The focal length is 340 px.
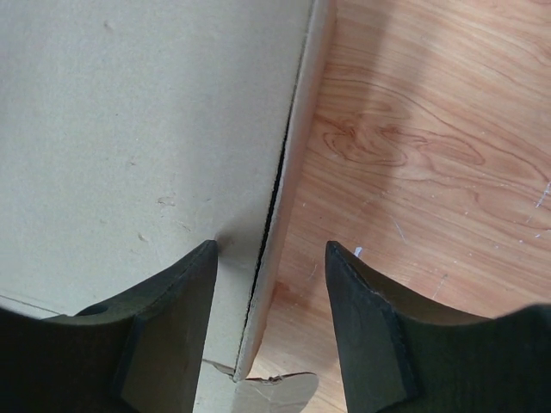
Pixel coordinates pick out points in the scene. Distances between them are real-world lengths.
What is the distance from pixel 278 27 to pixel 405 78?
69 millimetres

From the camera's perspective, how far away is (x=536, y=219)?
17.1cm

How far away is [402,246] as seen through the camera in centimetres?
19.2

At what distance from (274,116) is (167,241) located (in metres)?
0.086

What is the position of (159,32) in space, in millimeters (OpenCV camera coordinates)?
(-53, -81, 156)

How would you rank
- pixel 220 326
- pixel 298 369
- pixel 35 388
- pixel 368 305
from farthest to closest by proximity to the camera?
pixel 298 369, pixel 220 326, pixel 368 305, pixel 35 388

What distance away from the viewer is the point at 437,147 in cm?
17.3

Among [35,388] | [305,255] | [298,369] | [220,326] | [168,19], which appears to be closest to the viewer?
[35,388]

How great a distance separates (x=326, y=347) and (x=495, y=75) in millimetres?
184

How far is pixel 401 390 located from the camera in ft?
0.204

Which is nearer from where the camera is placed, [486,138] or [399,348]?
[399,348]

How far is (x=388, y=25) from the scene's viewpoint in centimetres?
16.3

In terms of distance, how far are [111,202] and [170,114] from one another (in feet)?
0.196

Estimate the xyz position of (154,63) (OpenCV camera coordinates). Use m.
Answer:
(-0.057, -0.068, 0.160)

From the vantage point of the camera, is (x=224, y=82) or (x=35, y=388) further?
(x=224, y=82)

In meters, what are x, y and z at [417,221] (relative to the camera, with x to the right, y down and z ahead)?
(0.080, 0.010, 0.186)

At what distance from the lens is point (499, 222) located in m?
0.176

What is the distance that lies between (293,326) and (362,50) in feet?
0.565

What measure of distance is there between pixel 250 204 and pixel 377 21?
11.0cm

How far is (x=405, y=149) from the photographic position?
17.7 centimetres

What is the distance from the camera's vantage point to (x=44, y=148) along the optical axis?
181 millimetres

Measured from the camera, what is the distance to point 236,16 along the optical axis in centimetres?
14.9

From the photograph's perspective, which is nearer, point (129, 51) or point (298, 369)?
point (129, 51)
